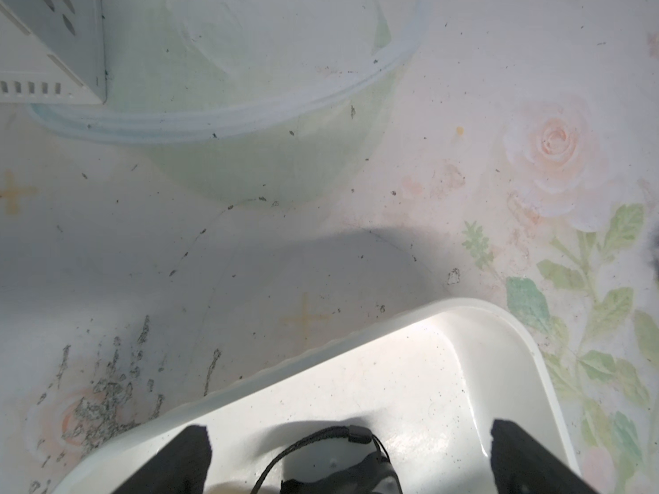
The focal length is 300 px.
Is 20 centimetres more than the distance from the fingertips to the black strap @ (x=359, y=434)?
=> Yes
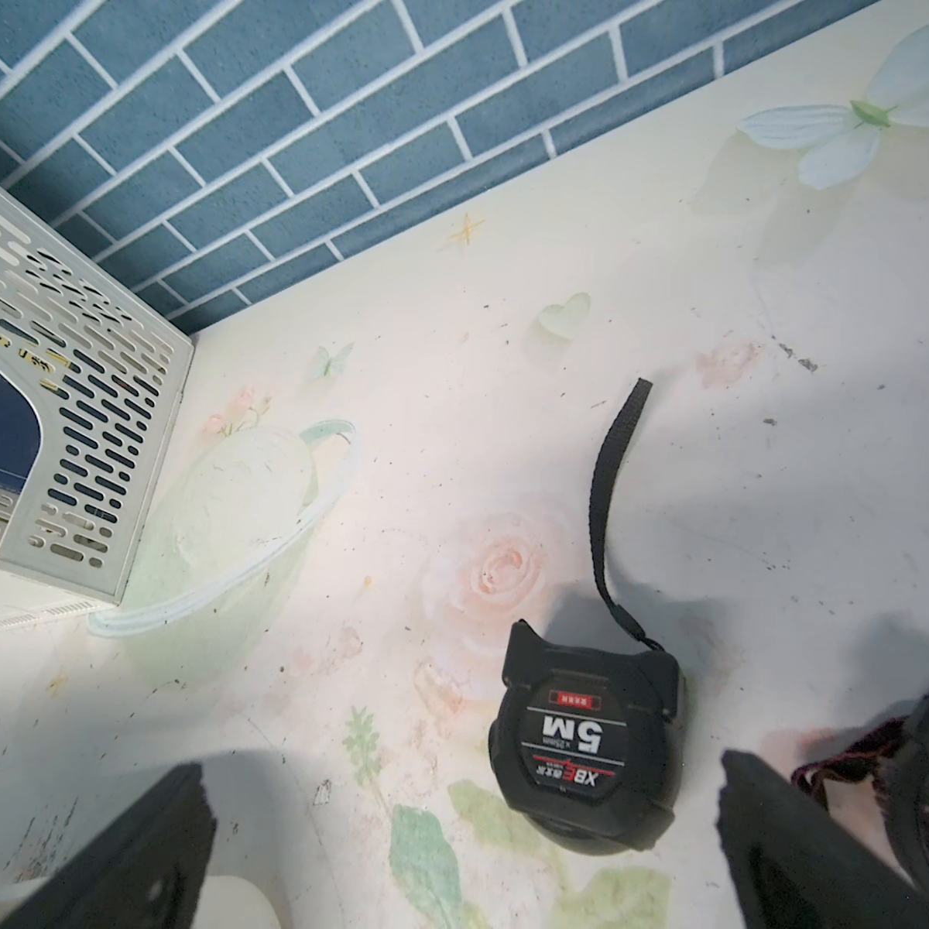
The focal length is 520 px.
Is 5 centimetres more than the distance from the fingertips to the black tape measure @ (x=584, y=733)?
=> No
